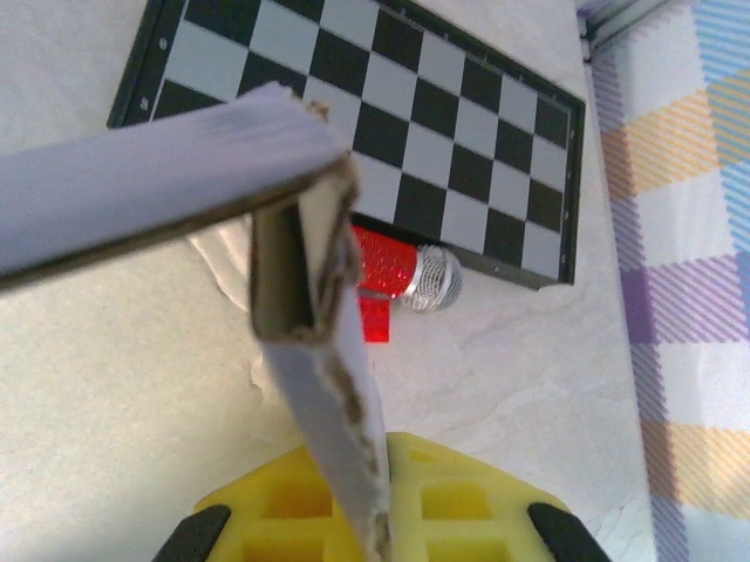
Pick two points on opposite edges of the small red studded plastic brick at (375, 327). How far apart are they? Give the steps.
Actual span ~ 3.1 cm
Edges: (375, 299), (375, 343)
Apparent span = 343 - 299 = 44 px
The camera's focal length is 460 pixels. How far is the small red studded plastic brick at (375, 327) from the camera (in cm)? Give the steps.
Depth = focal length * actual span / apparent span = 460 * 3.1 / 44 = 32.4 cm
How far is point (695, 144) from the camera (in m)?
0.485
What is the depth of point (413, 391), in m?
0.354
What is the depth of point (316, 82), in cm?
30.5
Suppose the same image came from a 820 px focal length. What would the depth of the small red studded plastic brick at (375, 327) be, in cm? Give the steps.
Depth = focal length * actual span / apparent span = 820 * 3.1 / 44 = 57.8 cm
